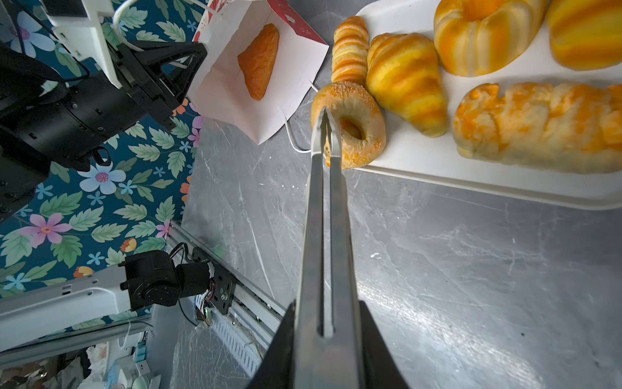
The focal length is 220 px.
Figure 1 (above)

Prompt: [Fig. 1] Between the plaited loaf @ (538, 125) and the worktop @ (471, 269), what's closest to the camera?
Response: The plaited loaf.

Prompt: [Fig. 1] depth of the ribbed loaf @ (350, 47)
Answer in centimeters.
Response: About 29.2 cm.

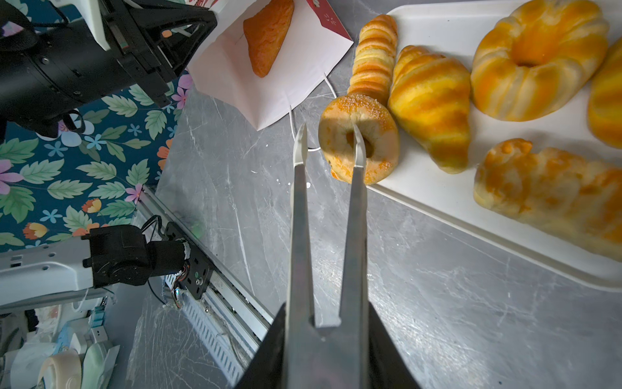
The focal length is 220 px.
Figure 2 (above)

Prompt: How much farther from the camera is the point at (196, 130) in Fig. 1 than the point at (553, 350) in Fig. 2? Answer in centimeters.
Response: 54.3 cm.

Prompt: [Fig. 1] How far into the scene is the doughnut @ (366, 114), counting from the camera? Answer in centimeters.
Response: About 24.5 cm.

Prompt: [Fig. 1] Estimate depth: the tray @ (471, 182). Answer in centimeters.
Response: About 21.6 cm.

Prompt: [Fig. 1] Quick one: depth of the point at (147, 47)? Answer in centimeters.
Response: About 24.9 cm.

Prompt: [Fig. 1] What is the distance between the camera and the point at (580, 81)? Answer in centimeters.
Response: About 17.9 cm.

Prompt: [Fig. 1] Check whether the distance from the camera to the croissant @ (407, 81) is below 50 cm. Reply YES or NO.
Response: YES.

